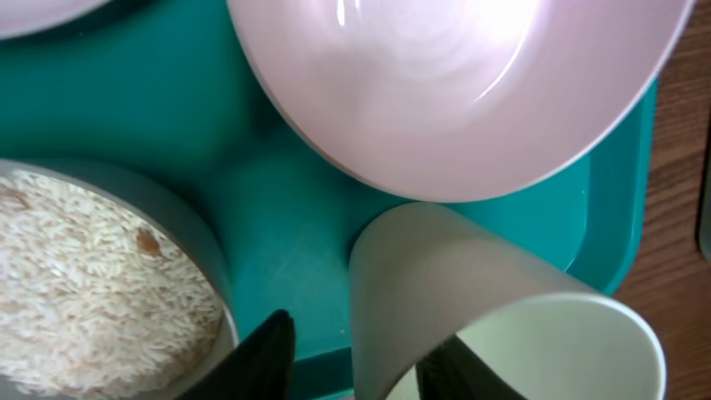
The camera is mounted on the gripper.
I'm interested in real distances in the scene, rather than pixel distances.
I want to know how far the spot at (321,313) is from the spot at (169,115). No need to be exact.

~0.11 m

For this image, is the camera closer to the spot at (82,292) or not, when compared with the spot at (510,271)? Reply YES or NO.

NO

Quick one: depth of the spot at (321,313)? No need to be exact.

It's about 0.17 m away.

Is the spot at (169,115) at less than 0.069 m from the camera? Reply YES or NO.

NO

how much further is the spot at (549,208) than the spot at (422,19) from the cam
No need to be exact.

The spot at (549,208) sits 0.05 m further back.

